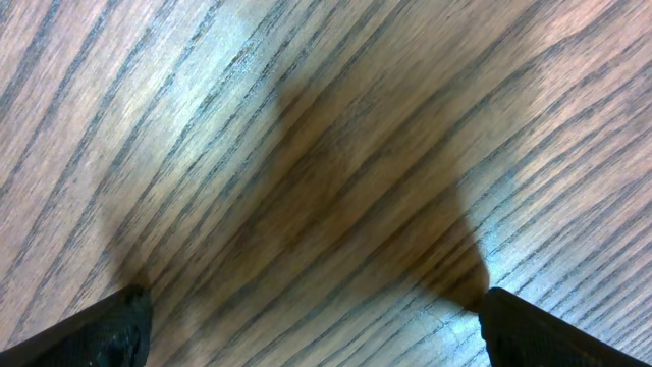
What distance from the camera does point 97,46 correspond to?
79 mm

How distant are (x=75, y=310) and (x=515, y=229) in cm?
13.1

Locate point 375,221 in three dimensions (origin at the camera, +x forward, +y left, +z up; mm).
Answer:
(92, -14, -11)

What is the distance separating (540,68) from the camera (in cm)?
8.1

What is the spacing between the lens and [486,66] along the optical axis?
0.266 feet

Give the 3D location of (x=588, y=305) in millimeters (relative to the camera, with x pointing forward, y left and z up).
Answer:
(100, -81, -38)

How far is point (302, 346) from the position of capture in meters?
0.103

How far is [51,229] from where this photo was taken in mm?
91

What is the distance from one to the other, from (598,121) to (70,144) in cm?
13.7

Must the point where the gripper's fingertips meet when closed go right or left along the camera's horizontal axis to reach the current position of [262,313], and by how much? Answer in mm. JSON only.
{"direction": "left", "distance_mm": 18}

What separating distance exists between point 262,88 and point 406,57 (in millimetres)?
36

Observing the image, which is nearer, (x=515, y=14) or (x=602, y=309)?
(x=515, y=14)

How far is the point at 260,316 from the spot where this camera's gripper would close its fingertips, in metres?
0.020

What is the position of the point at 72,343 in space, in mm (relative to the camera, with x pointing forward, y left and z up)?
(66, 50, -32)

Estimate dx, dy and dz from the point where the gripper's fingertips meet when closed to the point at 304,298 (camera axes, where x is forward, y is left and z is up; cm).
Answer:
(0.3, 0.5, 0.0)

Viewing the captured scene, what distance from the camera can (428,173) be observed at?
88 millimetres

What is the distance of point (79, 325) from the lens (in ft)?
0.224

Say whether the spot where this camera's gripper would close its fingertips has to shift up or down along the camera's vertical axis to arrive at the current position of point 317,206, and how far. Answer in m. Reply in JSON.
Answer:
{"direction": "up", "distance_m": 0.028}

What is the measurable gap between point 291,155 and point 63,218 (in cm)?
6.6

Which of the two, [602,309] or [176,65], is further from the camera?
[602,309]

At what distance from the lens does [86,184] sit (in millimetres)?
88

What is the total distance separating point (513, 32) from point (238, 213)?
0.273 feet

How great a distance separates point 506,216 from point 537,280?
0.024 m

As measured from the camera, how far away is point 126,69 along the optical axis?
0.080 meters
